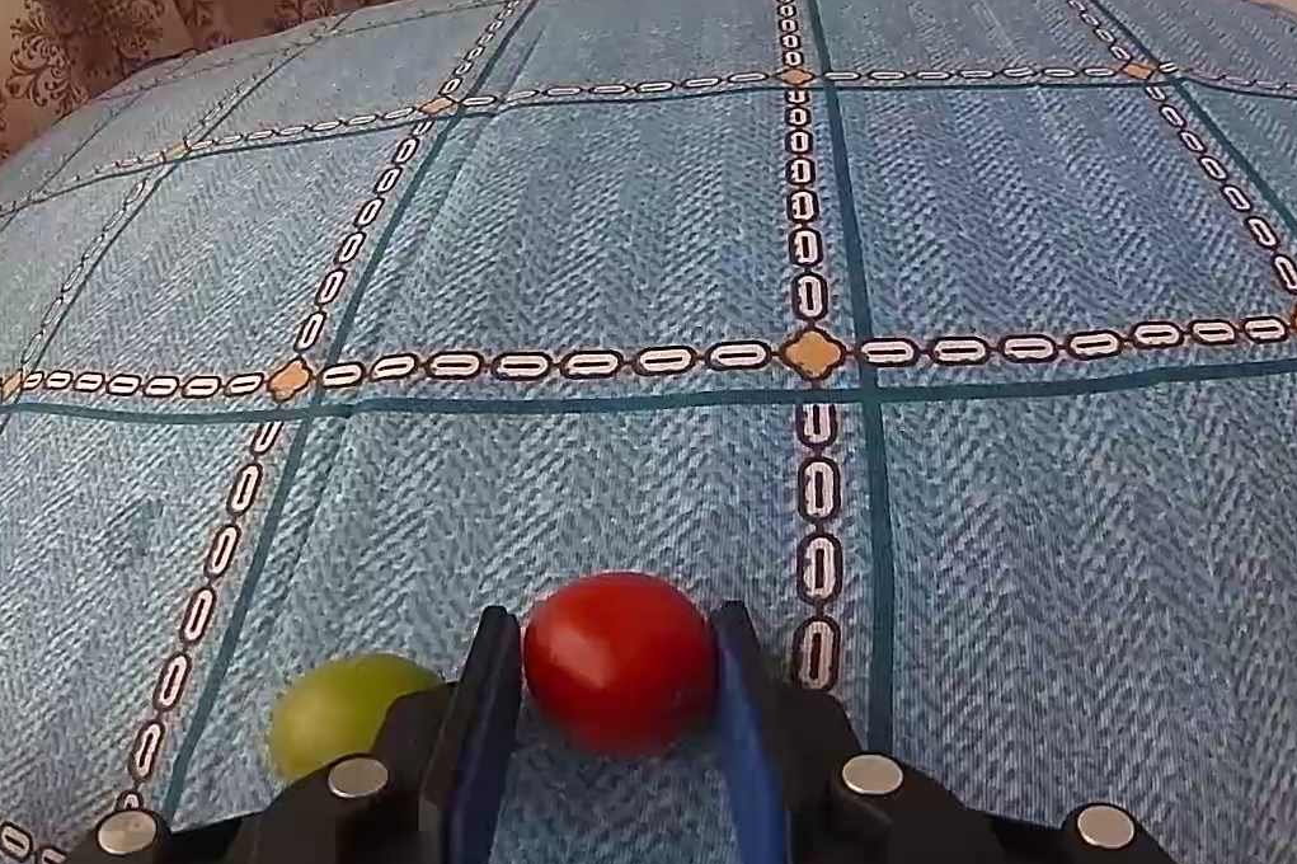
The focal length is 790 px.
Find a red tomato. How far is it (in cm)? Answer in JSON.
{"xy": [616, 654], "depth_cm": 10.7}
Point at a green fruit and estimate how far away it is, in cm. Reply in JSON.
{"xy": [334, 712], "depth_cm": 10.8}
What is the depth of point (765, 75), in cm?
24.2
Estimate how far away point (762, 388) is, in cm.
15.8
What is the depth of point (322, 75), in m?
0.317
